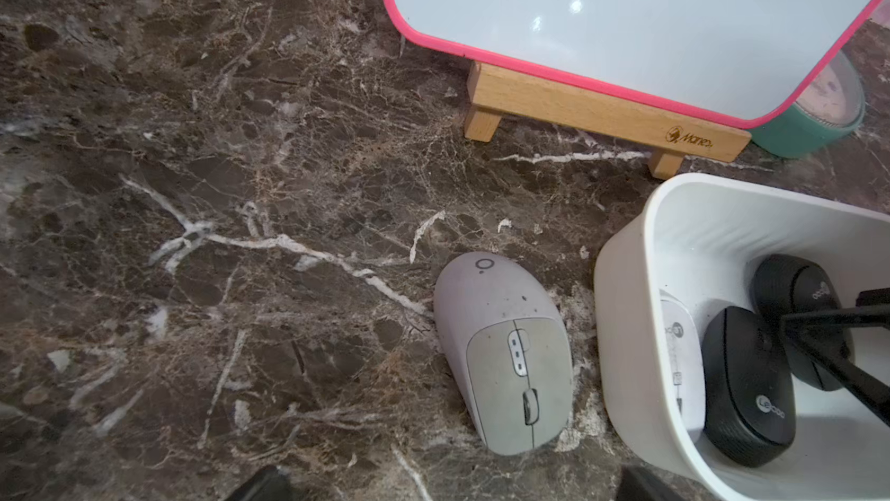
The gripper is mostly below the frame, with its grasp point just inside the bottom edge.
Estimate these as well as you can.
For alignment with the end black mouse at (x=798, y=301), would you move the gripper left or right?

right

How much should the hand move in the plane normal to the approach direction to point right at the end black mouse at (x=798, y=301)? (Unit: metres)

right by 0.240 m, down by 0.034 m

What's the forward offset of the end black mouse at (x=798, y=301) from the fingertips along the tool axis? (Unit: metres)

around 0.152 m

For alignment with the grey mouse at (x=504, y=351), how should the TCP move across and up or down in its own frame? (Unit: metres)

right by 0.025 m, down by 0.021 m

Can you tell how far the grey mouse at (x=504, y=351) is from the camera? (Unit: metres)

around 0.178 m

